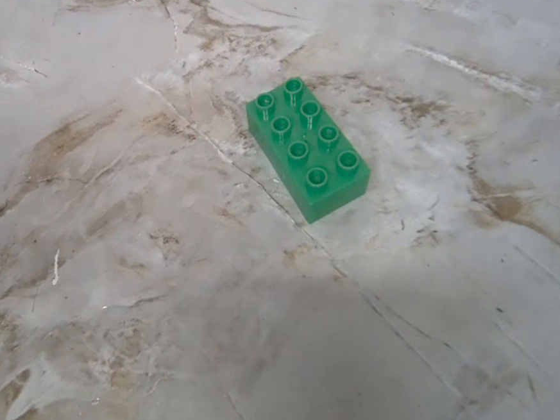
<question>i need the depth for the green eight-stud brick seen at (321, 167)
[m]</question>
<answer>0.192 meters</answer>
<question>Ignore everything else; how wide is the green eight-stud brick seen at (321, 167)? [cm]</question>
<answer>3.4 centimeters</answer>
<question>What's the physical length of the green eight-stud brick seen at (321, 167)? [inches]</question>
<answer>2.6 inches</answer>
